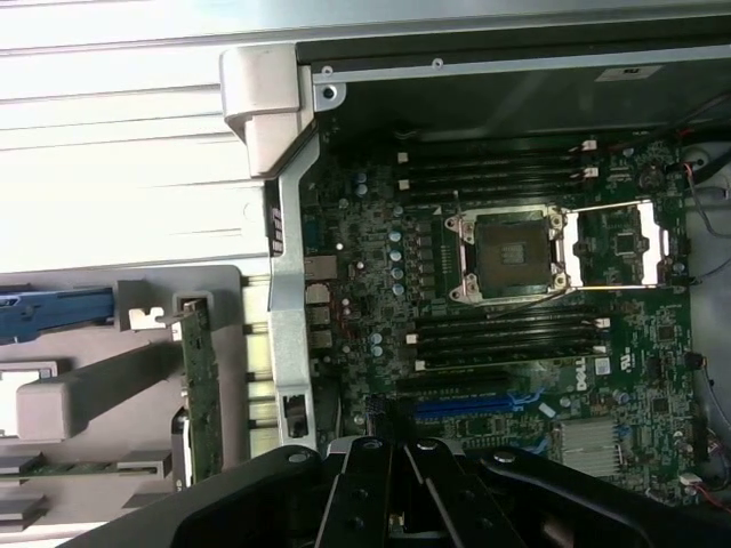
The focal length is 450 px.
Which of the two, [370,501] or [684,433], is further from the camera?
[684,433]

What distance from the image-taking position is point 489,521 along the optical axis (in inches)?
3.01

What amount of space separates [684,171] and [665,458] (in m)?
0.23

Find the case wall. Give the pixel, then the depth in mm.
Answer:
(288, 297), 207 mm

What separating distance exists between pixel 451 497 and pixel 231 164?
337 mm

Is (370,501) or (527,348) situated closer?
(370,501)

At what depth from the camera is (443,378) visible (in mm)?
352

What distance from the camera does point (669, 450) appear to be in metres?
0.36

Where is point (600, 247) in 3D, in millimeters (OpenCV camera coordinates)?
(187, -26, 354)

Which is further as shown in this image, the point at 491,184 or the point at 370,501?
the point at 491,184

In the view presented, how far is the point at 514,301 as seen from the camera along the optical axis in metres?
0.35

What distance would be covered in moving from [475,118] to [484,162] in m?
0.05

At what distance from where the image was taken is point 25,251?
370 millimetres

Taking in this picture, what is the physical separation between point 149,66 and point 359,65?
25.1 cm

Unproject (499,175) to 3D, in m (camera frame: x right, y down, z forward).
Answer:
(0.105, -0.081, 0.349)

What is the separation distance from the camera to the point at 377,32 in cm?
36.2

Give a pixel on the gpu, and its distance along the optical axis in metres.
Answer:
(201, 388), 0.310 metres

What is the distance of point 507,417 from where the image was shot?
0.36 meters

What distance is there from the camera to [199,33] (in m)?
0.36
